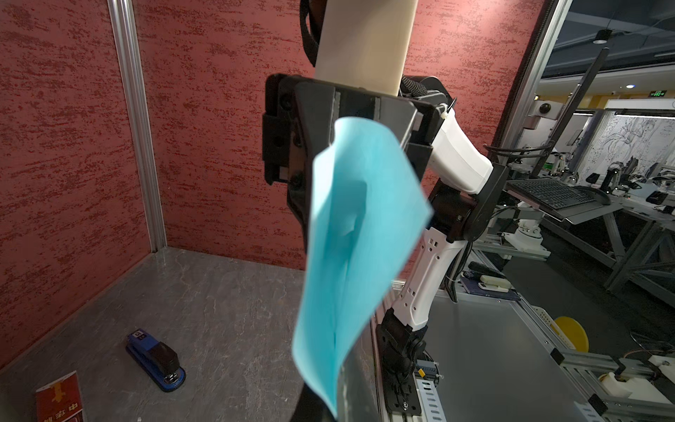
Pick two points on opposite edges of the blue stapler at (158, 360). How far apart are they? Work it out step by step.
Real span: about 15.1 cm
Endpoints: (133, 331), (180, 385)
Span in pixels = sqrt((180 - 133)^2 + (385 - 331)^2) = 72 px
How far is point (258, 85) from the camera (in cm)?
65.0
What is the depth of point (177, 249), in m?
0.813
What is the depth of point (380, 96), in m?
0.124
